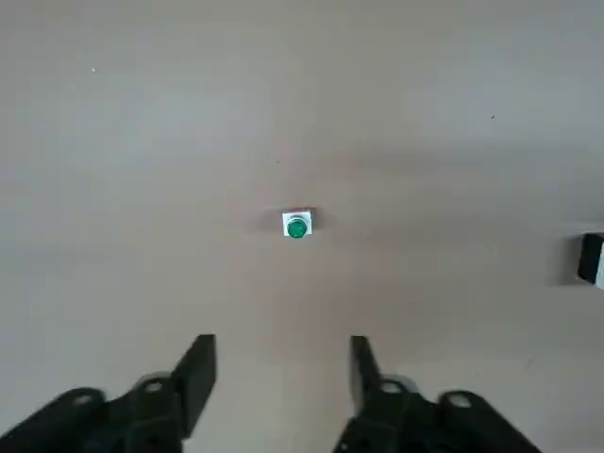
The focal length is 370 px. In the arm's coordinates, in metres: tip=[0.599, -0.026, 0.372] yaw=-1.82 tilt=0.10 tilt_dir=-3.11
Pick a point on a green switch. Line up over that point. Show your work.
Green switch: at (295, 226)
Spot straight below the gripper: (294, 217)
Gap right in the image ≈ 0.002 m
Gap up in the image ≈ -0.011 m
Image right, in the arm's axes = (cos(yaw), sin(yaw)) = (cos(-1.82), sin(-1.82)) = (-0.247, -0.969)
Image up, in the arm's axes = (-sin(yaw), cos(yaw)) = (0.969, -0.247)
Move = gap right × image right + gap up × image up = 0.002 × (-0.247, -0.969) + (-0.011) × (0.969, -0.247) = (-0.011, 0.001) m
Target = tip + move = (0.599, -0.026) + (-0.011, 0.001) = (0.588, -0.025) m
Length of the move = √((-0.011)² + 0.001²) = 0.011 m
Already lined up (within 0.02 m)? 0.011 < 0.02, so yes
